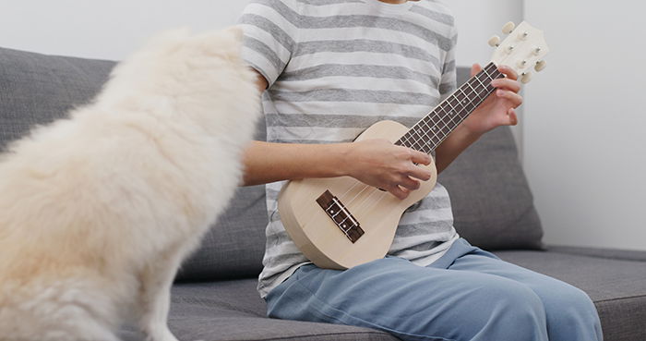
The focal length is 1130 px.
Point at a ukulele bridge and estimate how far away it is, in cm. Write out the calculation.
Pixel: (340, 215)
Edges: (321, 194), (359, 237)
Size in pixels = sqrt((359 - 321)^2 + (237 - 194)^2) = 57 px
Physical size: about 9.2 cm
Depth = focal length * physical size / size in pixels = 1130 * 9.2 / 57 = 182.4 cm
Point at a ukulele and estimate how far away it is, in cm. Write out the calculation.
Pixel: (376, 211)
Edges: (302, 251), (540, 31)
Size in pixels = sqrt((540 - 302)^2 + (251 - 31)^2) = 324 px
Physical size: about 52.1 cm
Depth = focal length * physical size / size in pixels = 1130 * 52.1 / 324 = 181.7 cm
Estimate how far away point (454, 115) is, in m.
1.94
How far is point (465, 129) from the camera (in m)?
2.01
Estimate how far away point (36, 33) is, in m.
2.37
